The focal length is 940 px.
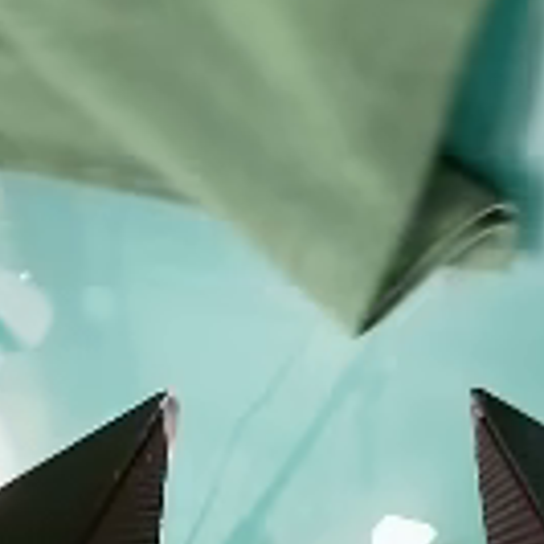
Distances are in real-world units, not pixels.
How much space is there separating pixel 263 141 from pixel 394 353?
3.17 inches

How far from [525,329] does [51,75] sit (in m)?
0.173

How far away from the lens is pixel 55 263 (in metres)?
0.354

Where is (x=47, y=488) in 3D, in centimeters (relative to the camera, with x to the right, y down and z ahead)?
(-3.0, 2.9, 12.6)

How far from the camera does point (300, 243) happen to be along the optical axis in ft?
0.931

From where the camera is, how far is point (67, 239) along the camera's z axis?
0.346 metres

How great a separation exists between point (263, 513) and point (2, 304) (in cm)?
13.3

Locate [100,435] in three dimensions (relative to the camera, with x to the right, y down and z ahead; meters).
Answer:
(-0.027, 0.026, 0.146)

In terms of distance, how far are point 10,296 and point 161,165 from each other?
10.8 centimetres

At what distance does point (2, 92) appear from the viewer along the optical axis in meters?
0.327

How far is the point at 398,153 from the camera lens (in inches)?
10.28

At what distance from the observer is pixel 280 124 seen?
0.279 metres

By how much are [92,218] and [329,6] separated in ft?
0.411

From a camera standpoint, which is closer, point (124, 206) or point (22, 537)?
point (22, 537)

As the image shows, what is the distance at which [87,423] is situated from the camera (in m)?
0.383

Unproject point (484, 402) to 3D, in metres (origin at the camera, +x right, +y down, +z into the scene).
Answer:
(0.036, 0.022, 0.158)

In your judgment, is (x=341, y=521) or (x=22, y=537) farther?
(x=341, y=521)

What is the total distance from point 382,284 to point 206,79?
0.270 ft

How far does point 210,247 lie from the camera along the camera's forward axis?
1.041 feet

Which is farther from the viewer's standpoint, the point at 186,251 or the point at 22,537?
the point at 186,251

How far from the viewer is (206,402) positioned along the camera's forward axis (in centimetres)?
34.8
